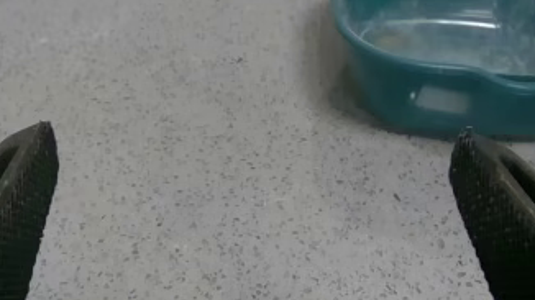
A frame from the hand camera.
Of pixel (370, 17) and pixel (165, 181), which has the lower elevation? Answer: Pixel (165, 181) is lower.
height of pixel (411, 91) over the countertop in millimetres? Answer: It's 48 mm up.
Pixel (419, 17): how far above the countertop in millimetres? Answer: It's 15 mm up.
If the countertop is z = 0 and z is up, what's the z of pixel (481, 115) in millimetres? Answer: Its height is 33 mm.
